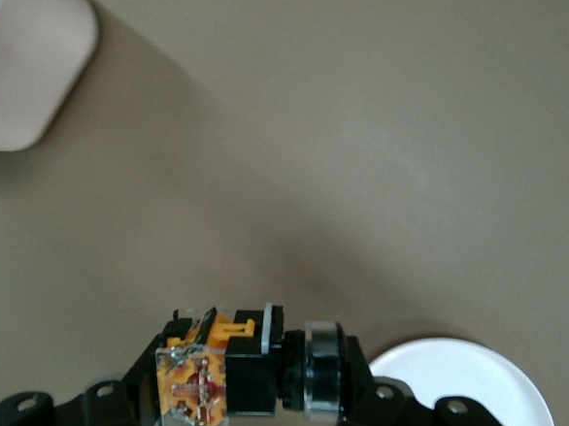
Q1. please estimate depth for the orange switch located at (228, 370)
[centimetres] Leave out the unit.
A1. 13

Q2. I'd like to know the distance between point (350, 198) and the orange switch located at (228, 370). [centimetres] Leave out the unit.
A2. 26

Q3. What's the camera's distance to point (219, 251)? [centimetres] Leave out the unit.
A3. 40

Q4. Now find how far the plate located at (476, 388) is from point (402, 344). [centimetres] Leave out the unit.
A4. 8

